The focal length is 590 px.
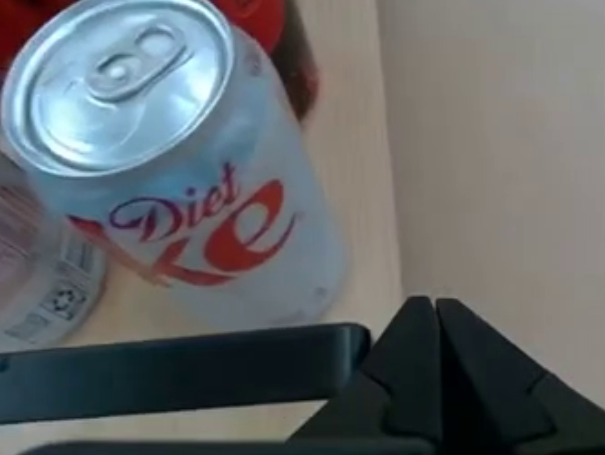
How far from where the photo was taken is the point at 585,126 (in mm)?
279

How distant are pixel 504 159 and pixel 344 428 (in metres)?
0.245

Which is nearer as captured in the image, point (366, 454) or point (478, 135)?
point (366, 454)

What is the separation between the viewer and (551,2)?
0.322m

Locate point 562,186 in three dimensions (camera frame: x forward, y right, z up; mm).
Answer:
(266, 123, 19)

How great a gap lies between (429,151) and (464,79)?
5.2 cm

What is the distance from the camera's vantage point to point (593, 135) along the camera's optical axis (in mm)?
275

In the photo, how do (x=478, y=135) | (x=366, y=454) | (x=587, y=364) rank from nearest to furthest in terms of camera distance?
(x=366, y=454) → (x=587, y=364) → (x=478, y=135)

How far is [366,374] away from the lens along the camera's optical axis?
2.91 inches

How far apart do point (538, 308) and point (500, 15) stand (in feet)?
0.583

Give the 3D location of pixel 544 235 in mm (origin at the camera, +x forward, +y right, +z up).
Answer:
(256, 110, -4)

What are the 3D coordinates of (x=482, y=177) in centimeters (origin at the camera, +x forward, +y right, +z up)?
(27.8, 8.7, 2.4)

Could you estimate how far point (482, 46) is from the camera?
31.8cm

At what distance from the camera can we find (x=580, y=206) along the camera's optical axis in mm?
259

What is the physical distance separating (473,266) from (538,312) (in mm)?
34

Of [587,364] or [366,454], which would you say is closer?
[366,454]

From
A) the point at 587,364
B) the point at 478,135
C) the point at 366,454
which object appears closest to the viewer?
the point at 366,454

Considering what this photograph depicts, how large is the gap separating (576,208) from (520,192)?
2.7 centimetres

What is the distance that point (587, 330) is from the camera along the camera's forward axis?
0.232 m

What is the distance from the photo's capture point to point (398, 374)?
0.240ft

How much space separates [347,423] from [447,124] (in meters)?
0.257

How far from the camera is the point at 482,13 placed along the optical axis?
1.081 ft
